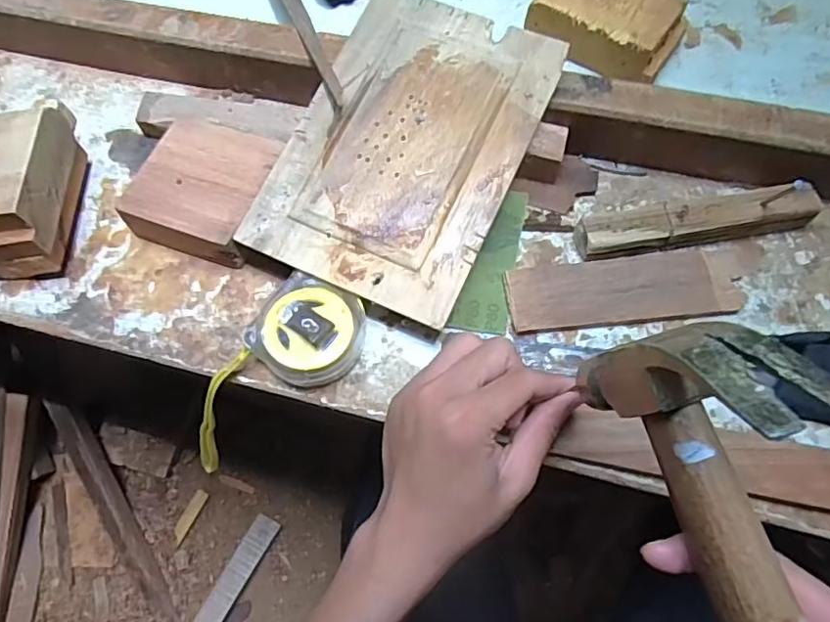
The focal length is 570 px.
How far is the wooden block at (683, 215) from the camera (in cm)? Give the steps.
Endpoints: (575, 239), (821, 202)
Physical size ≈ 17.0 cm
Apparent size = √((821 − 575)² + (239 − 202)²) = 249 px
Depth = focal length × physical size / apparent size = 570 × 17.0 / 249 = 38.9 cm
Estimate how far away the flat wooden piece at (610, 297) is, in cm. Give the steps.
Endpoints: (507, 304), (729, 279)
Physical size ≈ 15.0 cm
Apparent size = √((729 − 507)² + (304 − 279)²) = 223 px
Depth = focal length × physical size / apparent size = 570 × 15.0 / 223 = 38.3 cm
